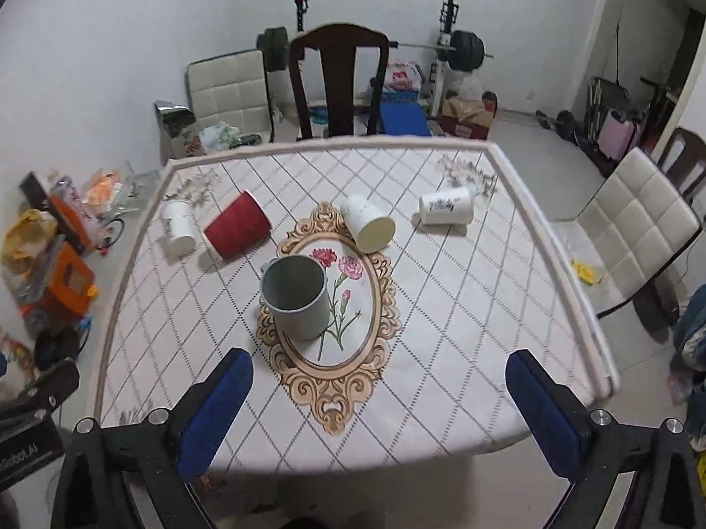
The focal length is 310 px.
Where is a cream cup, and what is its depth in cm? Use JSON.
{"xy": [369, 222], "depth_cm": 46.9}
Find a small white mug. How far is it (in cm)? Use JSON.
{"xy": [446, 208], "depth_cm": 52.5}
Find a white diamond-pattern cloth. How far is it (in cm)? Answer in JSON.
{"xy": [460, 304], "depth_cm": 46.9}
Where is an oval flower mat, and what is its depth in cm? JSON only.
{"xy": [351, 363], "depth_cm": 40.4}
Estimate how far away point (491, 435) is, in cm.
34.6
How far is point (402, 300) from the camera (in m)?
0.469
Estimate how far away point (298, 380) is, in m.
0.385
